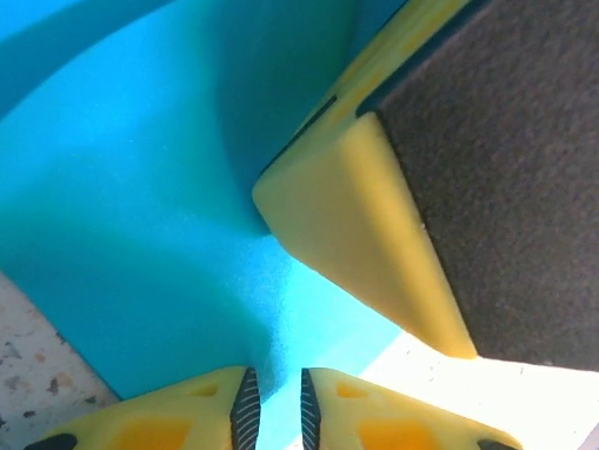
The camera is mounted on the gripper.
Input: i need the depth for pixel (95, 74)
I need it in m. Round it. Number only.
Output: 0.06
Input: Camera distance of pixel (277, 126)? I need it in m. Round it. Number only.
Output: 0.08
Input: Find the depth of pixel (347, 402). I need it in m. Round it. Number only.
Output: 0.07
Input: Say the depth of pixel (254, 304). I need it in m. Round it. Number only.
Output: 0.09
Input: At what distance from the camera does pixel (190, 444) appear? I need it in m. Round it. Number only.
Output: 0.06
